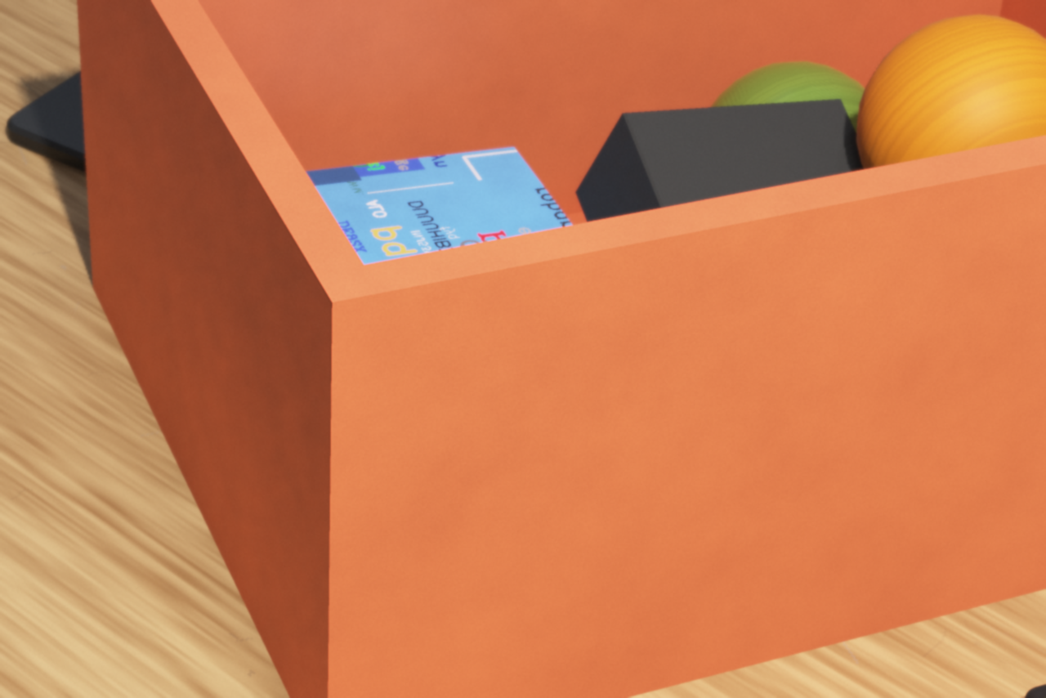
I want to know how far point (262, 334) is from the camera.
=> Maybe 73.0 centimetres.
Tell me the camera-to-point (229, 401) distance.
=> Its depth is about 78.3 centimetres.
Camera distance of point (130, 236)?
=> Close to 87.0 centimetres.
